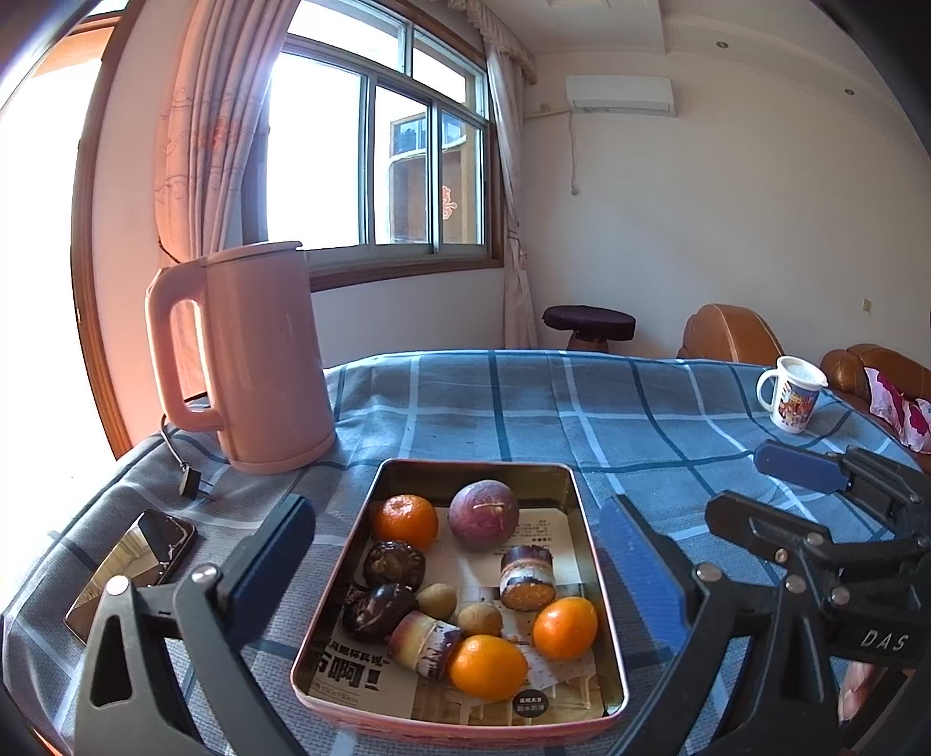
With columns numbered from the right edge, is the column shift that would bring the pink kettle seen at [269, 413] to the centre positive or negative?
Negative
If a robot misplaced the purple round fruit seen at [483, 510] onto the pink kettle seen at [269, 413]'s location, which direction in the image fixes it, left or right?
Right
